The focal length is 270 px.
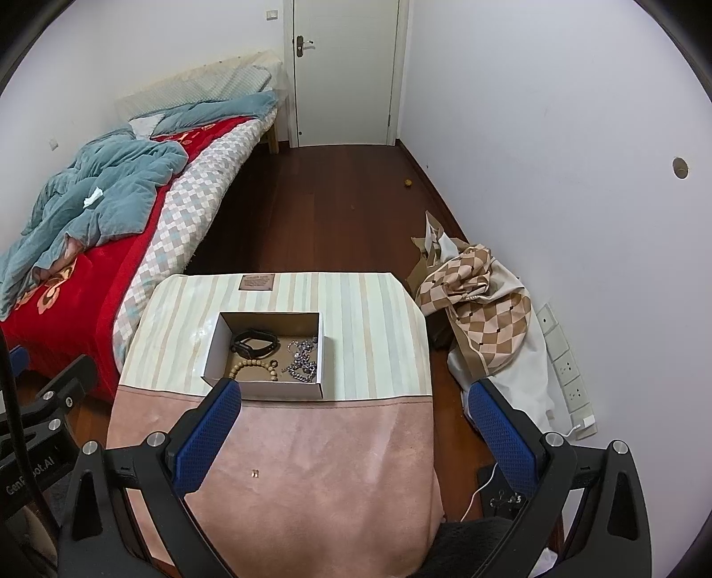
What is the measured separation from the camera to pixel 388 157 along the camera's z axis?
79.50 inches

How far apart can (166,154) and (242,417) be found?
999 millimetres

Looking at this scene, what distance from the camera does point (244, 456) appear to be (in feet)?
1.136

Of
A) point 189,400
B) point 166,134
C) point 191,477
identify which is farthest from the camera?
point 166,134

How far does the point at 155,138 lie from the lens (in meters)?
1.316

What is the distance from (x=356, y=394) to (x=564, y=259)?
27.97 inches

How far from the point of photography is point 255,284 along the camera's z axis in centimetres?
55.3

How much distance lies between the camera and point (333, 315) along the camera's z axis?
515mm

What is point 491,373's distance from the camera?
2.385 feet

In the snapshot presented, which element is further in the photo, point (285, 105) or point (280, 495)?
point (285, 105)

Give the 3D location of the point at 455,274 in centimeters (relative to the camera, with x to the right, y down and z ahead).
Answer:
(30.0, -8.2, 78.1)

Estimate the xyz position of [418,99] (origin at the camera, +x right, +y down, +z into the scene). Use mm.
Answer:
(453, -1443, 1519)

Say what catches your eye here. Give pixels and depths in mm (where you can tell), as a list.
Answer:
- wooden bead bracelet (254, 368)
- white open box (213, 343): 393 mm
- pink cloth (312, 466): 347 mm
- tiny earring (254, 474): 331 mm
- black watch band (254, 343)

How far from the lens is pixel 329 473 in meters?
0.343

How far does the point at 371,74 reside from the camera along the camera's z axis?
1.626 meters

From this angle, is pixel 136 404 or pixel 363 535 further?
pixel 136 404

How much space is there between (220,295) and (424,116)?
1743 millimetres

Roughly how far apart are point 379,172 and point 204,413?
2.009m
